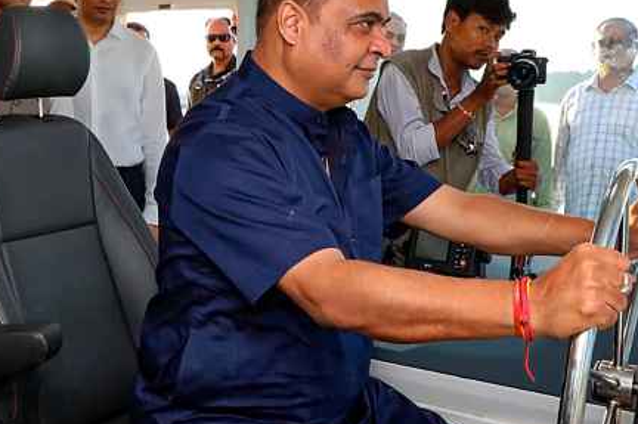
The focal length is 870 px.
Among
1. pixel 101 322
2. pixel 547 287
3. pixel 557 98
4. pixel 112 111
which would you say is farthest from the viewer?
pixel 557 98

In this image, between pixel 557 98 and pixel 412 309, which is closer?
pixel 412 309

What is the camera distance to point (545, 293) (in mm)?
1071

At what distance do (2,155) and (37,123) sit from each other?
137 millimetres

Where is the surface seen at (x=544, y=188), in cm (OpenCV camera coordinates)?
(105, -12, 434)

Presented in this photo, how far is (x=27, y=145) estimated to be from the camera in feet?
5.84

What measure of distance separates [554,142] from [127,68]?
2009 millimetres

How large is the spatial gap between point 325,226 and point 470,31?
1.84m

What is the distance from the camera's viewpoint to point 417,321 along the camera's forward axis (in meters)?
1.19

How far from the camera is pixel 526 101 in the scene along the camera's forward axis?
104 inches

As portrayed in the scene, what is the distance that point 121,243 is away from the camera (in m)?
1.89

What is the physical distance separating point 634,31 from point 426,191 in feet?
8.18

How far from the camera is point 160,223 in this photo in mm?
1462

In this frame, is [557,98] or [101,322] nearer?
[101,322]

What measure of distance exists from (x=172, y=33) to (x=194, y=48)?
0.20 meters

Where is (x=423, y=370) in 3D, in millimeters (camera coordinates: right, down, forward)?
(212, 331, 1901)

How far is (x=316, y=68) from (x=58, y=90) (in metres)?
0.65

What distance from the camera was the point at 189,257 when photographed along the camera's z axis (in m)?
1.40

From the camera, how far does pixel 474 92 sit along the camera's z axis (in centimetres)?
290

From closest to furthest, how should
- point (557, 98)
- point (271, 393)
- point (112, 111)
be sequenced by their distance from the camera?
point (271, 393)
point (112, 111)
point (557, 98)

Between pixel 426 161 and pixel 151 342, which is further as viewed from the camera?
pixel 426 161

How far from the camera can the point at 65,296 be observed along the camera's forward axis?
1.78m

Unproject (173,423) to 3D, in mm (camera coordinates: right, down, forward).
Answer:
(-237, 341, 1403)
